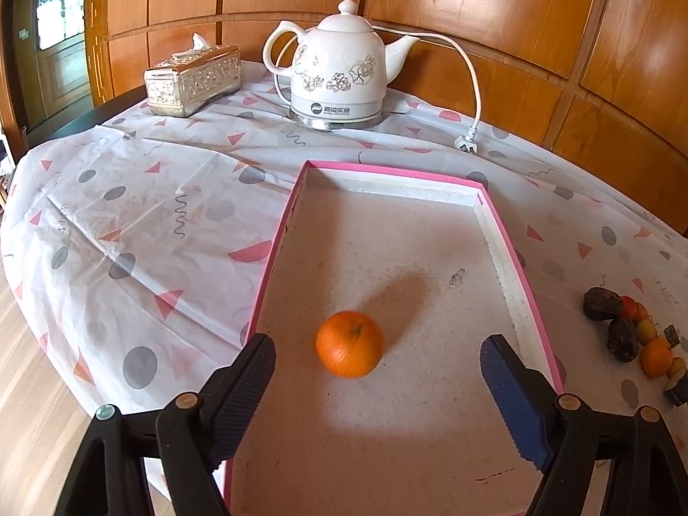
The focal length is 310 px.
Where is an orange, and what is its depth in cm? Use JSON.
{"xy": [349, 338], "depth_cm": 16.0}
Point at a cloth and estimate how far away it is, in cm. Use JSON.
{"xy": [139, 224], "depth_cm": 23.9}
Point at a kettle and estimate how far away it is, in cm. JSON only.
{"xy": [341, 71], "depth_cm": 36.6}
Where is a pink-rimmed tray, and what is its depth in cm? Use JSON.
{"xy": [409, 448], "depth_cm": 15.1}
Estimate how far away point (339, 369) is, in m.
0.158
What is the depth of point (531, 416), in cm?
6.8
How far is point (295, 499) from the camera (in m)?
0.120
